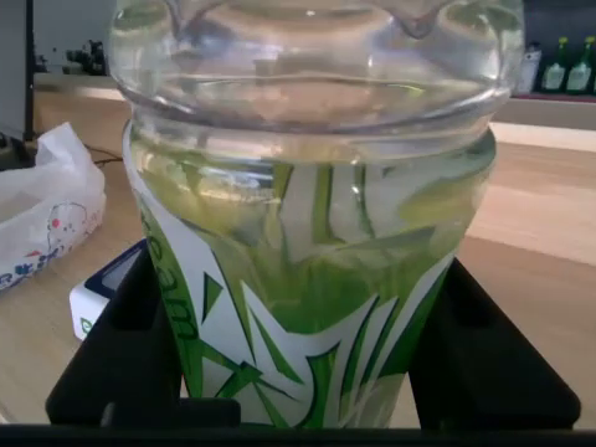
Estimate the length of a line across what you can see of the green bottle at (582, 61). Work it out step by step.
Actual span ≈ 21.8 cm
Endpoints: (576, 93), (588, 36)
Span in pixels = √((588 - 576)² + (93 - 36)²) = 58 px
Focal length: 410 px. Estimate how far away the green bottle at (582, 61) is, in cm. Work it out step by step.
Depth = focal length × actual span / span in pixels = 410 × 21.8 / 58 = 154.1 cm
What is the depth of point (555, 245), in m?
0.452
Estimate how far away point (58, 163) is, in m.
0.612
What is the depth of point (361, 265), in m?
0.068
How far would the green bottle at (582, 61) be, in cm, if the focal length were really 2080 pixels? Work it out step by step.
Depth = focal length × actual span / span in pixels = 2080 × 21.8 / 58 = 781.8 cm
